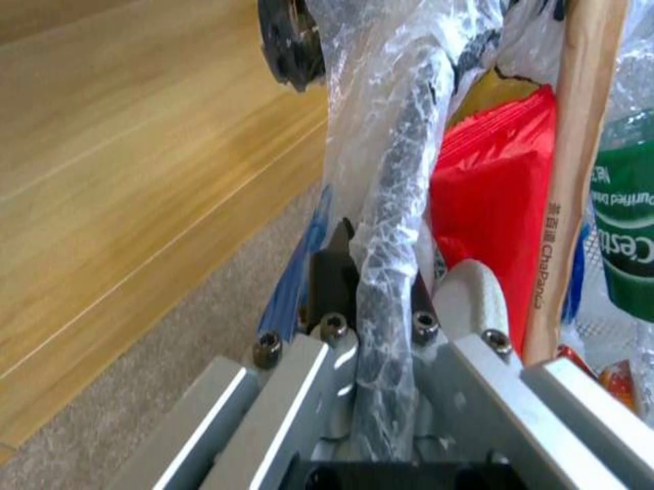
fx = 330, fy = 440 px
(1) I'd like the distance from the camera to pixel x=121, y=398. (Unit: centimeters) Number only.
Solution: 33.5
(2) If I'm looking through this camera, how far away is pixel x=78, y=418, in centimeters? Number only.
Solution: 32.1
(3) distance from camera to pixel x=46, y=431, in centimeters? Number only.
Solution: 31.1
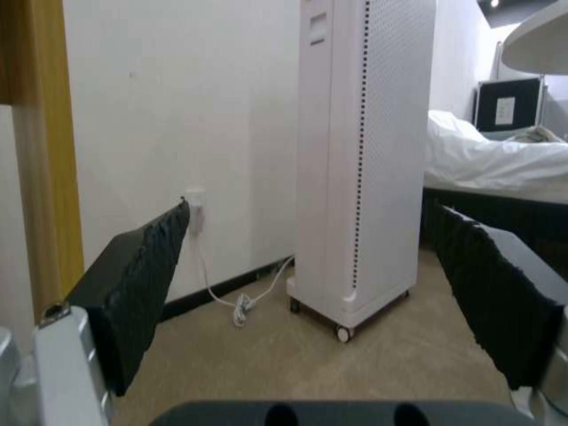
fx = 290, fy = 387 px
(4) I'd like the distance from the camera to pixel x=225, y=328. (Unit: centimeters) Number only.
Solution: 108.7
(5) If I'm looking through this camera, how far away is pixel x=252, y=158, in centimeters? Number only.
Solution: 136.4
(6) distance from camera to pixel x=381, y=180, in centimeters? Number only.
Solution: 102.6
